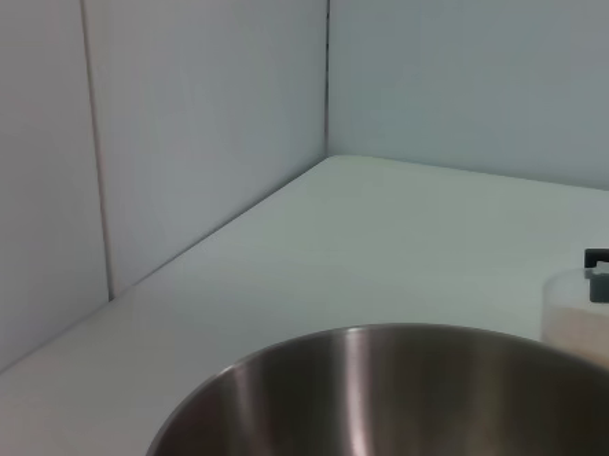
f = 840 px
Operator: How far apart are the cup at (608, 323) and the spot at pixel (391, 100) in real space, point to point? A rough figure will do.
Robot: Roughly 0.49 m
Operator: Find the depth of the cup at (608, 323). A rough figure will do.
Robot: Roughly 0.45 m
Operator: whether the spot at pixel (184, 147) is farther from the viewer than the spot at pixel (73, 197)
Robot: Yes
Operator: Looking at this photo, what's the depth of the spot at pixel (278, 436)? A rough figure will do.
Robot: Roughly 0.39 m
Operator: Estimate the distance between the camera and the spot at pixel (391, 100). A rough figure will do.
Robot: Roughly 0.90 m
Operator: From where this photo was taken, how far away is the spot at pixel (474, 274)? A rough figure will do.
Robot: Roughly 0.67 m
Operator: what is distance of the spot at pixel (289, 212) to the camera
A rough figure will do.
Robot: Roughly 0.79 m
